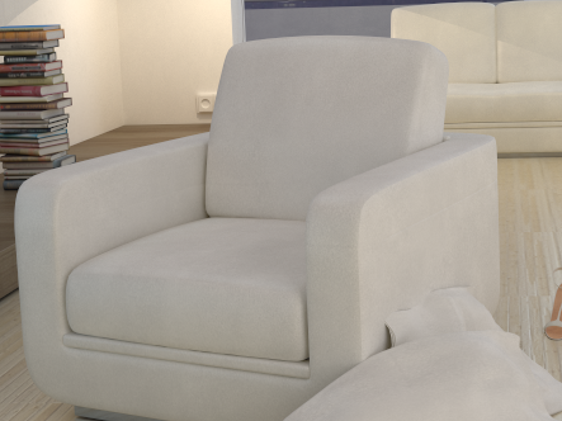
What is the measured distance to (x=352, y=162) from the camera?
113 inches

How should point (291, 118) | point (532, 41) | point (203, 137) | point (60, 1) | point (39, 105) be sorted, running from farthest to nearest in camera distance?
point (532, 41) → point (60, 1) → point (39, 105) → point (203, 137) → point (291, 118)

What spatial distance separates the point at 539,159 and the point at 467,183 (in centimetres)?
347

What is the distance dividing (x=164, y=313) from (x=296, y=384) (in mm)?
343

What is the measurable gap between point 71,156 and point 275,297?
284 centimetres

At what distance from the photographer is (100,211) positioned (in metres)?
2.80

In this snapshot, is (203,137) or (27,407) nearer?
(27,407)

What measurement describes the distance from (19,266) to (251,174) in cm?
64

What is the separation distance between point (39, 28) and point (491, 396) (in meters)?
3.13

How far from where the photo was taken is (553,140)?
6076 millimetres

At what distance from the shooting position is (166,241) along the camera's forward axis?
111 inches

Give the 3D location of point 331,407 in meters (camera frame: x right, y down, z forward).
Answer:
(0.10, 0.38, 2.23)

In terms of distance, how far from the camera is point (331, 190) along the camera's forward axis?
2364mm

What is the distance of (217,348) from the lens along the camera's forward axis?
98.3 inches

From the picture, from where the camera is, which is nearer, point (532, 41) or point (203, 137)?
point (203, 137)

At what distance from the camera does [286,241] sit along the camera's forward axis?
272cm

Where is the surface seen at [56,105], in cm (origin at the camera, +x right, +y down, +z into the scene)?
(-94, -45, 490)

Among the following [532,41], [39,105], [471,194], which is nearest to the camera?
[471,194]

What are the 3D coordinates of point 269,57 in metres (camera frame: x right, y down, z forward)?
(-0.03, -0.42, 3.08)

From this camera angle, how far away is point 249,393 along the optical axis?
2481 millimetres

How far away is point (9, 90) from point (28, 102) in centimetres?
11

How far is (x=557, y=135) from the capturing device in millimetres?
6065
